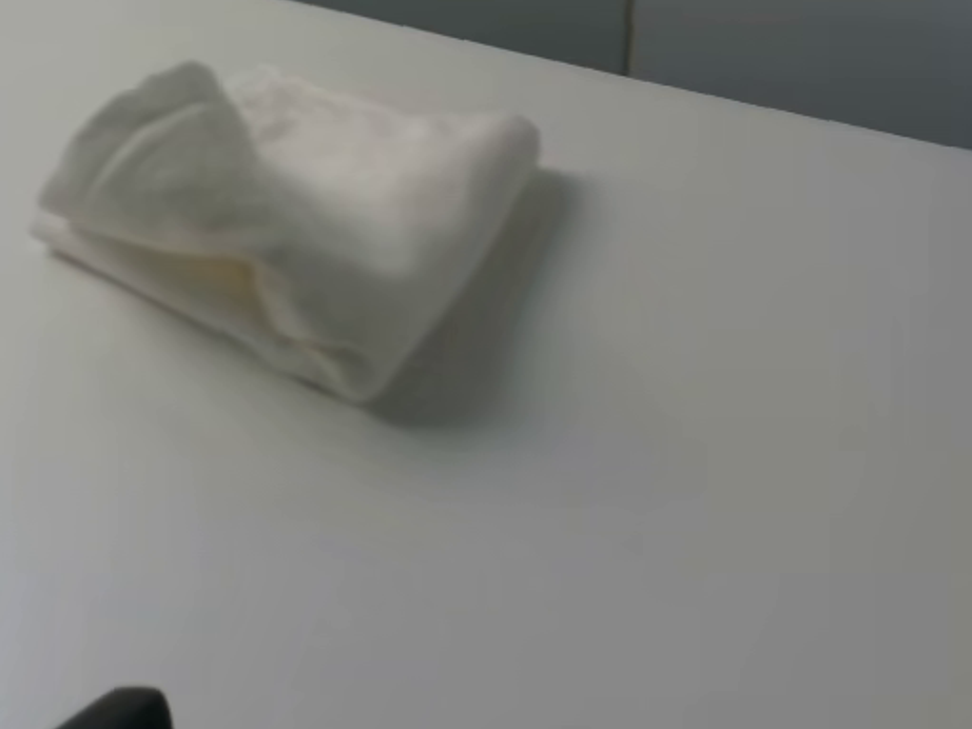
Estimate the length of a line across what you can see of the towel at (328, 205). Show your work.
True size ≈ 16.0 cm
Edge pixels: (119, 95), (468, 279)
Apparent size = √((468 - 119)² + (279 - 95)²) = 395 px
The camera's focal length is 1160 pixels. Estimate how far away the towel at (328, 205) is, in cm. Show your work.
Depth = focal length · true size / apparent size = 1160 · 16.0 / 395 = 47.0 cm
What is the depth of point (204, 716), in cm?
39.2
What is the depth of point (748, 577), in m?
0.435
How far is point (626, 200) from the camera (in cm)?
57.7
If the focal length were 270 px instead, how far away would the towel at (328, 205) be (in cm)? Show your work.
Depth = focal length · true size / apparent size = 270 · 16.0 / 395 = 10.9 cm
